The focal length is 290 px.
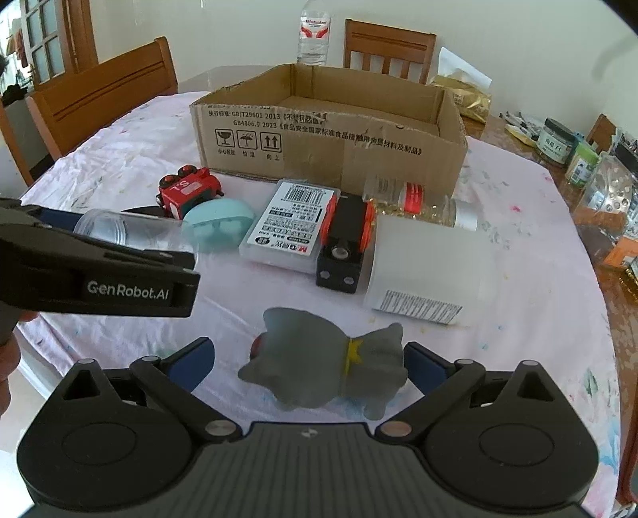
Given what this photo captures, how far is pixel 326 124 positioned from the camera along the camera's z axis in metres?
0.215

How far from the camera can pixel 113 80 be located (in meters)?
0.448

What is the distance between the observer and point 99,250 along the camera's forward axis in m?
0.083

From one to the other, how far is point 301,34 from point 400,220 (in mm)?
507

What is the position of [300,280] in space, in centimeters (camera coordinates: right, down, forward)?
(-0.6, 0.5, 20.3)

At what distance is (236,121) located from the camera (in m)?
0.234

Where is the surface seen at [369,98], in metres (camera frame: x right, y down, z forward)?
(0.091, -0.267, 0.390)

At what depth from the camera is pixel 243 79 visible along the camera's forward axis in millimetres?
548

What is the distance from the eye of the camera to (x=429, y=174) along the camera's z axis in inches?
8.52

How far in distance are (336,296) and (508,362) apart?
13.1cm

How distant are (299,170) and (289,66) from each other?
260 millimetres

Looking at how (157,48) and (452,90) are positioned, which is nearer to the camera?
(452,90)

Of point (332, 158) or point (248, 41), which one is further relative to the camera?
point (248, 41)

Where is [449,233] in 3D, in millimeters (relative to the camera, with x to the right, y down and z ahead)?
(95, -27, 185)

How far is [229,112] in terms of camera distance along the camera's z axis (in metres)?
0.228

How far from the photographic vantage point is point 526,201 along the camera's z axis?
11.42 inches

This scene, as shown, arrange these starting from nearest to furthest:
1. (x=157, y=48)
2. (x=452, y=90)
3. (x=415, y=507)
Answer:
(x=415, y=507)
(x=452, y=90)
(x=157, y=48)

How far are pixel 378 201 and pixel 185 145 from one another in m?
0.264

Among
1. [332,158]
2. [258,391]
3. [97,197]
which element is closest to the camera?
[258,391]

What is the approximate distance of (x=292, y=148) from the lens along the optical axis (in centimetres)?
24.1

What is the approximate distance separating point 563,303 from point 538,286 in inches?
1.29

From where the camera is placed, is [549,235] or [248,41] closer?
[549,235]

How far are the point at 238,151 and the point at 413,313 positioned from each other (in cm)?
21.0
